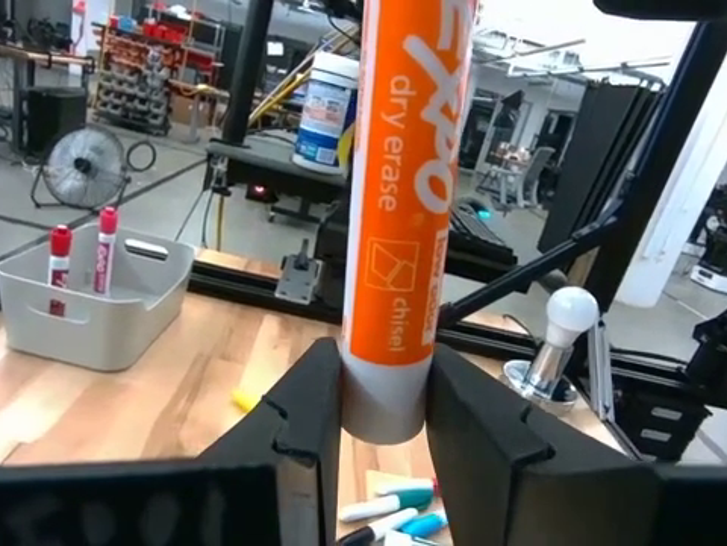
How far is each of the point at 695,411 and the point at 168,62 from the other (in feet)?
16.212

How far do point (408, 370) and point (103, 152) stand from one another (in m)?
3.475

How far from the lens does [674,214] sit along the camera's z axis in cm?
382.3

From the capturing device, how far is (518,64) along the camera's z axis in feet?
14.821

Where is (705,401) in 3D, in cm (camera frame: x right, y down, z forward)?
(51.5, 19.4, 75.4)

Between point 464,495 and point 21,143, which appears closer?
point 464,495

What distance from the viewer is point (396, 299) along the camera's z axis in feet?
0.289

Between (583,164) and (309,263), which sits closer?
(309,263)

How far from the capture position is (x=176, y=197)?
3.898 meters

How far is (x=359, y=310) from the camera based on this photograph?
0.090m

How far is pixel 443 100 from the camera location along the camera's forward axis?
0.079 meters

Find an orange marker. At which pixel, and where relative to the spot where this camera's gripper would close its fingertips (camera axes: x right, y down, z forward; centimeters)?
(388, 181), offset (-0.1, -3.5, -2.7)

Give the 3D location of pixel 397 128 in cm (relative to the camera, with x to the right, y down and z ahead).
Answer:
(0.5, -2.3, 8.0)

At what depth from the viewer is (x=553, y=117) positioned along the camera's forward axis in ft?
14.949

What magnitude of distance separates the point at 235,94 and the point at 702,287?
205.39 inches

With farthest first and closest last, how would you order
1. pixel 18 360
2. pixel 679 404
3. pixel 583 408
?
pixel 679 404 → pixel 583 408 → pixel 18 360

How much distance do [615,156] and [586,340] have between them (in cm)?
336.3

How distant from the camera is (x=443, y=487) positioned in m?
0.093
